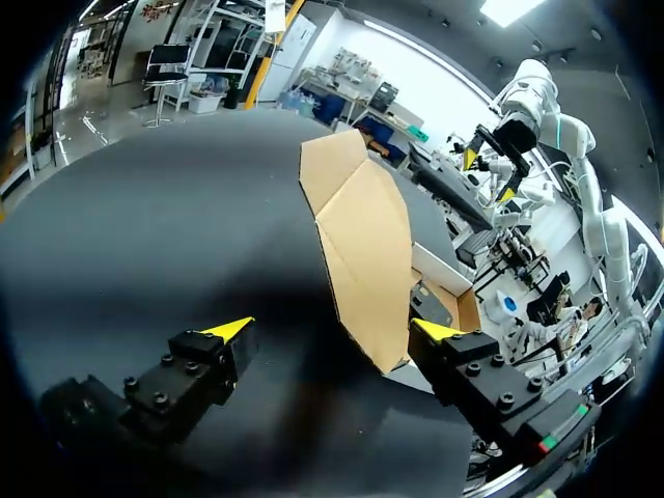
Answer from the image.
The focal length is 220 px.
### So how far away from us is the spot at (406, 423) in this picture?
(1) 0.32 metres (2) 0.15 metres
2

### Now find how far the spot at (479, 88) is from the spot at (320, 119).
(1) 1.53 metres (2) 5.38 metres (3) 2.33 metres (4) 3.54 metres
4

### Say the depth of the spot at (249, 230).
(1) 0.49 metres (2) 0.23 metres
2

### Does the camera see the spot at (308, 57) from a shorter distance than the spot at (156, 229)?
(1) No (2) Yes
1

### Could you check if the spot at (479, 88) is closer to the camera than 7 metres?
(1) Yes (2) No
1

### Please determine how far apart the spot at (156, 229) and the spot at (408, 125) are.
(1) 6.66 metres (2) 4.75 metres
2

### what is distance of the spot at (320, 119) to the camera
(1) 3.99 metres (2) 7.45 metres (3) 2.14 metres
1

